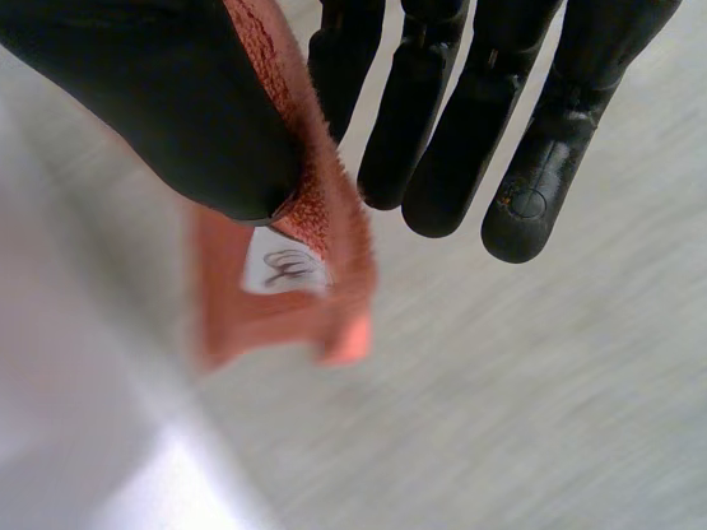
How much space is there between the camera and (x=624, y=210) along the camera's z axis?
19.88 inches

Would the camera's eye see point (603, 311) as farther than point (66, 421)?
Yes

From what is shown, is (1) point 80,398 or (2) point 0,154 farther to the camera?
(2) point 0,154

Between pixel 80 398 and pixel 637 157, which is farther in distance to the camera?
pixel 637 157

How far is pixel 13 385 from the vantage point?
36.6 cm

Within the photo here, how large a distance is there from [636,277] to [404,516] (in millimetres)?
339

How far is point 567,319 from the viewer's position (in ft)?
1.666

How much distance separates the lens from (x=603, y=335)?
50.3 cm

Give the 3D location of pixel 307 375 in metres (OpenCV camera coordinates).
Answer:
(-0.048, 0.116, 0.535)

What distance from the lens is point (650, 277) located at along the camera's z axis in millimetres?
500

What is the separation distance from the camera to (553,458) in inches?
19.87

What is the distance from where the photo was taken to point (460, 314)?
0.520 m

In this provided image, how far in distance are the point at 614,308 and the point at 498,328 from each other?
0.385 feet

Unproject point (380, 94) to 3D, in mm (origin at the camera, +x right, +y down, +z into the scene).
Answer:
(29, -185, 538)

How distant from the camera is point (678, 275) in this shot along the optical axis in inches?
19.55

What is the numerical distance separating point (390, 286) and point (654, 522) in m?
0.347

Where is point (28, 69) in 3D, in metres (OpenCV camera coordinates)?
(-0.381, -0.230, 0.582)

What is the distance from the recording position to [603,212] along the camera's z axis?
19.97 inches

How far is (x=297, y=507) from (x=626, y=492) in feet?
1.087

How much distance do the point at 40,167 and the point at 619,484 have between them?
0.712m

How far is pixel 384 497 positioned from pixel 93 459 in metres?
0.282
